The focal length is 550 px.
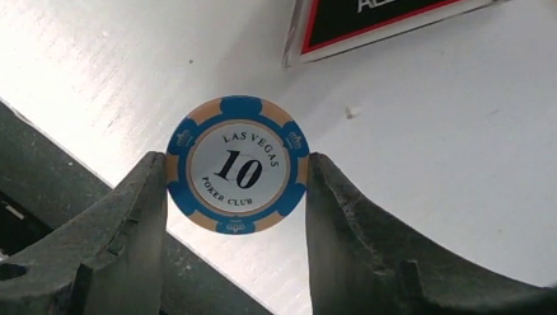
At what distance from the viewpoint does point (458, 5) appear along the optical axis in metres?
0.158

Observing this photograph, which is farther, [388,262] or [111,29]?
[111,29]

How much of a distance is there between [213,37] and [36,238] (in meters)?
0.093

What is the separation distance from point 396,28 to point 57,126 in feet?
0.346

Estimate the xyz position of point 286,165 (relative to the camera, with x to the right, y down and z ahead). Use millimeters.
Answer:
(2, 2, 150)

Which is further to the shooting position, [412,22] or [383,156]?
[383,156]

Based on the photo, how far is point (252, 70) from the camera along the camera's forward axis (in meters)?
0.166

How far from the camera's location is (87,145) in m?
0.167

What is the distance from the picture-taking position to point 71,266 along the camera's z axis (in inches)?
2.97

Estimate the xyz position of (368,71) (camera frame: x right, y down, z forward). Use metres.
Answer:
(0.028, -0.027, 0.171)

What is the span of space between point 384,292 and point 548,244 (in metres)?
0.160

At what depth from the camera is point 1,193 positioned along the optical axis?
0.180 meters

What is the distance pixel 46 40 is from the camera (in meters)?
0.155

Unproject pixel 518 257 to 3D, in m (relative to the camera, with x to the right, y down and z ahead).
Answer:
(0.084, 0.035, 0.203)

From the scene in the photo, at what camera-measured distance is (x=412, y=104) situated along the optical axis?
0.176 metres

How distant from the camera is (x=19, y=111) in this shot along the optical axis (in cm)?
16.0

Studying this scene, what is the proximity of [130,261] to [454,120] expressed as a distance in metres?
0.128

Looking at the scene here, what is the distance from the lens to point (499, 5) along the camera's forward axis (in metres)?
0.168

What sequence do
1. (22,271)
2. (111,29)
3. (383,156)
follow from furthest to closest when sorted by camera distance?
(383,156) → (111,29) → (22,271)

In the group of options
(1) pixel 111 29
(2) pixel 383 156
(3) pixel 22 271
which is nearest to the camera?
(3) pixel 22 271

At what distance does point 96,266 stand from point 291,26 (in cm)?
10.5

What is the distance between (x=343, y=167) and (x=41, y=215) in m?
0.103

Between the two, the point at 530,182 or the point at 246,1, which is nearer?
the point at 246,1
